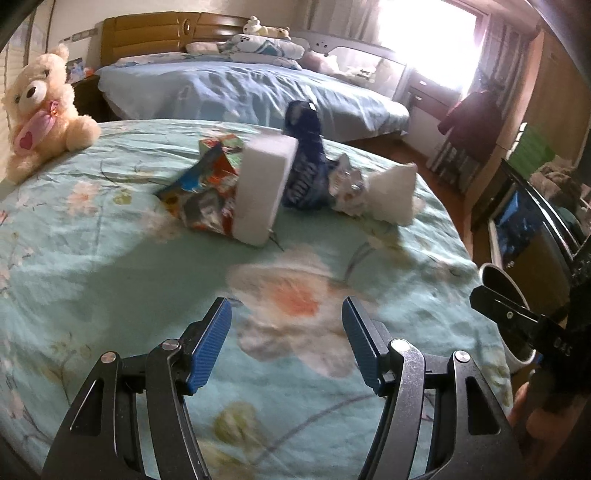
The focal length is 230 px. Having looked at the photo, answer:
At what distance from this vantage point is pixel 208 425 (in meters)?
0.090

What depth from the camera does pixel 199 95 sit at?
1.251 ft

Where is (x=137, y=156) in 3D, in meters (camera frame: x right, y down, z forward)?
(-0.196, -0.116, 0.243)

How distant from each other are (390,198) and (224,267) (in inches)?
7.06

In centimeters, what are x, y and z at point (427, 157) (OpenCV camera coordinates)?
(164.2, -98.0, 211.4)

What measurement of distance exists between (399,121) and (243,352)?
167.7cm

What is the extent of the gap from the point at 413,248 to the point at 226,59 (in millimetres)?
1930

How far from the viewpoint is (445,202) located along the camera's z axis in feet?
5.098

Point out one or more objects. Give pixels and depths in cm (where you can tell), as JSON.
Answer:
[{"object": "dark blue bag", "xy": [305, 163], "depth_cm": 19.4}, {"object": "white tissue wad", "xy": [393, 194], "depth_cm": 21.9}, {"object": "crumpled silver wrapper", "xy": [345, 185], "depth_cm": 21.3}, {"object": "bin", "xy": [519, 360]}, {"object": "floral green bedspread", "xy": [111, 266], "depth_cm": 13.8}, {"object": "cream teddy bear", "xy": [41, 111]}]

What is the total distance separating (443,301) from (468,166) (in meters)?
2.503

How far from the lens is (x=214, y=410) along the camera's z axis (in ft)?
0.317

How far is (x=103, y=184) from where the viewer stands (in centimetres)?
19.5

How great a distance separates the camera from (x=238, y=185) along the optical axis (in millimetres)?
146

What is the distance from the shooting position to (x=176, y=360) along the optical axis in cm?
6.8

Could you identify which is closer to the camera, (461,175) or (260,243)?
(260,243)

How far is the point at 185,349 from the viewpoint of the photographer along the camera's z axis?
0.073 metres

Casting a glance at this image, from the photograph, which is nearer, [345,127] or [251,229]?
[251,229]

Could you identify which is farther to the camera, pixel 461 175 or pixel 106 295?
pixel 461 175
